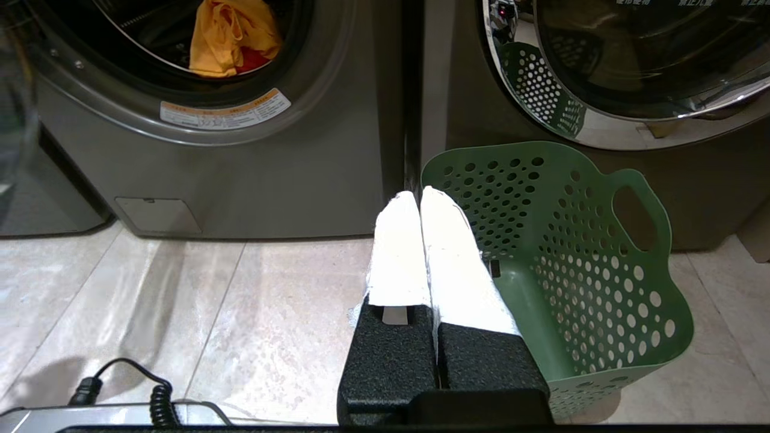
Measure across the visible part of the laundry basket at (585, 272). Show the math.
True size ≈ 39.0 cm
Edges: (513, 143), (644, 375)
Size in pixels = sqrt((644 - 513)^2 + (375 - 143)^2) = 266 px
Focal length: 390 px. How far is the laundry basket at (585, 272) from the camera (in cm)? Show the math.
Depth = focal length * true size / size in pixels = 390 * 39.0 / 266 = 57.2 cm
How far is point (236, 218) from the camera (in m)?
0.90
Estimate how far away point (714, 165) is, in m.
0.69
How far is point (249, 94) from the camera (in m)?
0.67
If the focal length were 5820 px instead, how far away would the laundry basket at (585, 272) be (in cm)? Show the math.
Depth = focal length * true size / size in pixels = 5820 * 39.0 / 266 = 853.3 cm
